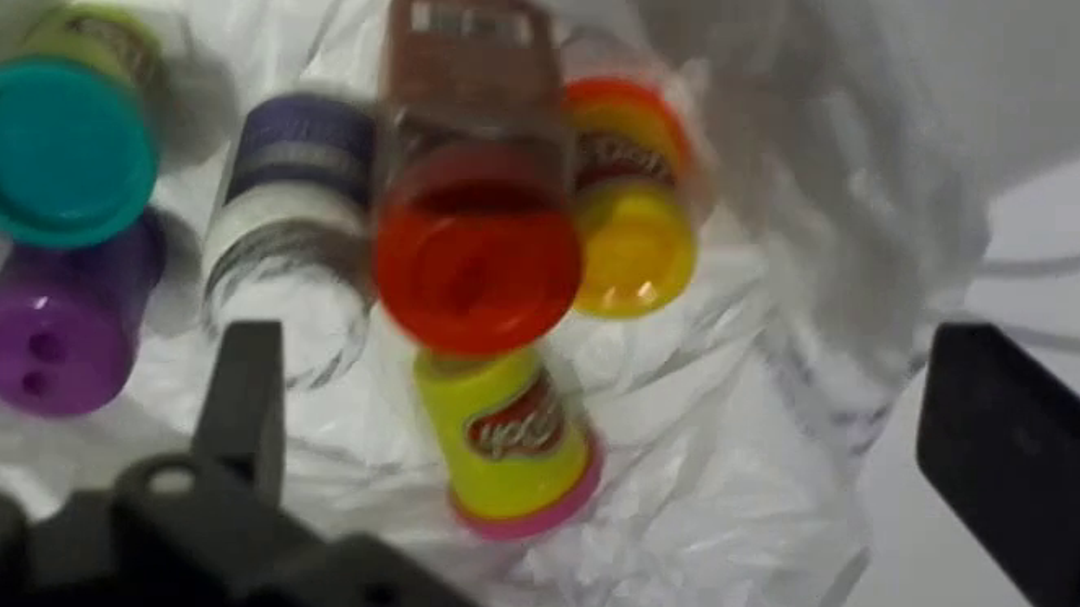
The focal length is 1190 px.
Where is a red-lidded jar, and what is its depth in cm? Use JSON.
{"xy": [476, 243], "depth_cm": 24.4}
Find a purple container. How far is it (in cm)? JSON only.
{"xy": [62, 303], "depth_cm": 31.3}
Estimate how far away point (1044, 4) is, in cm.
32.9
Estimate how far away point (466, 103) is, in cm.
26.5
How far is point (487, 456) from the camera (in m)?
0.359
